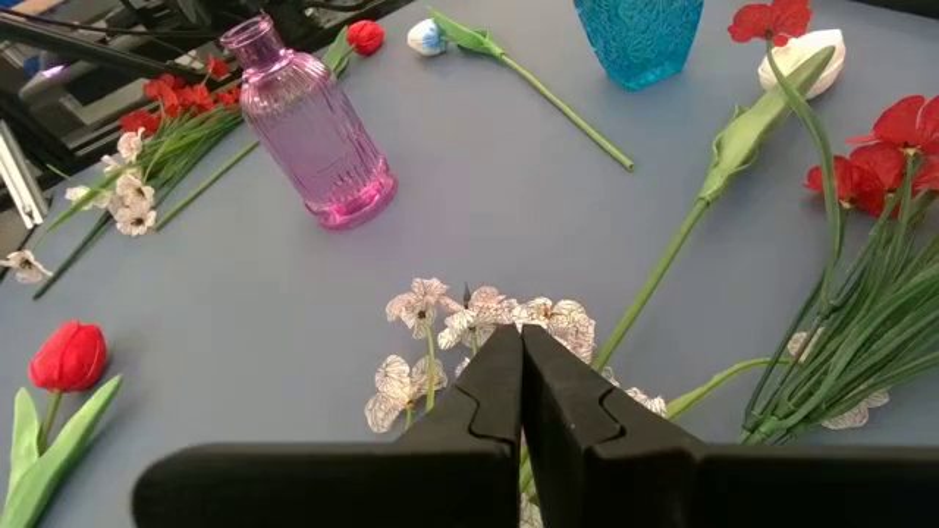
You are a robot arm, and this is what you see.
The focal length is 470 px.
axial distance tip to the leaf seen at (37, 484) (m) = 0.092
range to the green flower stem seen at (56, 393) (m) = 0.295
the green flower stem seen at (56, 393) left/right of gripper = left
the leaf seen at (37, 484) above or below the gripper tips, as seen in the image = below
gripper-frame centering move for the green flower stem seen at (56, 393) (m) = left 0.276 / down 0.124
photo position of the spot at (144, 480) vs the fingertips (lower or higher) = lower
